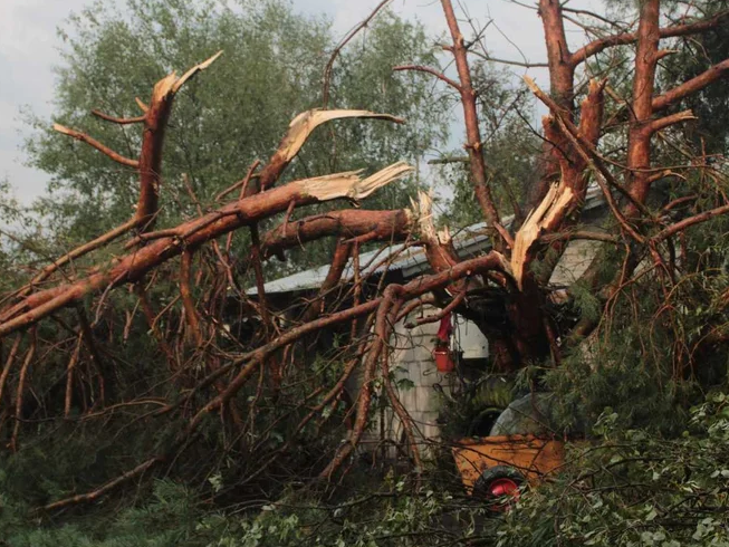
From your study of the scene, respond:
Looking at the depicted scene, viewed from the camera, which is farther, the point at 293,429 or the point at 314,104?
the point at 314,104

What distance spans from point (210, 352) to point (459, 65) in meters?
4.02

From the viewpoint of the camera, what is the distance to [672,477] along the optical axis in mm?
4460

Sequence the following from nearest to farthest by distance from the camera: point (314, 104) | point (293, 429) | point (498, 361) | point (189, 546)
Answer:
point (189, 546) < point (293, 429) < point (498, 361) < point (314, 104)

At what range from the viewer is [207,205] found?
7872 millimetres

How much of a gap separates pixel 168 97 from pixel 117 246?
1.39 m

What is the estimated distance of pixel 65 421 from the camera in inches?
290

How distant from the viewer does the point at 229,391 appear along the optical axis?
22.4 ft

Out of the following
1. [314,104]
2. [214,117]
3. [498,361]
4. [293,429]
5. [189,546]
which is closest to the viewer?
[189,546]

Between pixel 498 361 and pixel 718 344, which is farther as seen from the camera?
pixel 498 361

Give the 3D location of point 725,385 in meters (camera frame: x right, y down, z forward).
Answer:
(2.42, 0.75, 7.19)

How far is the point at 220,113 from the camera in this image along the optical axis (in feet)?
72.2

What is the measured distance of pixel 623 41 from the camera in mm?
10038

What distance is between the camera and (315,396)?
7.17m

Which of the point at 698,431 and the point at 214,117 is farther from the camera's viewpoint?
the point at 214,117

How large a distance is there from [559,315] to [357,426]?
267 centimetres

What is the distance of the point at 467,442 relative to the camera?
24.1 ft

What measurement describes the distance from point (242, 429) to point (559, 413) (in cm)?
205

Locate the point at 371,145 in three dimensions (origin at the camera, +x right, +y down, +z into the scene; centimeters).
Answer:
(14, -267, 2240)

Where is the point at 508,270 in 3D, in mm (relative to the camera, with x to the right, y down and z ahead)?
(997, -19, 7431)

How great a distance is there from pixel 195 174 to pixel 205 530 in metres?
16.3

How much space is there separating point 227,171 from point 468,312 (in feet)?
46.2

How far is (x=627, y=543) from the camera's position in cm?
390
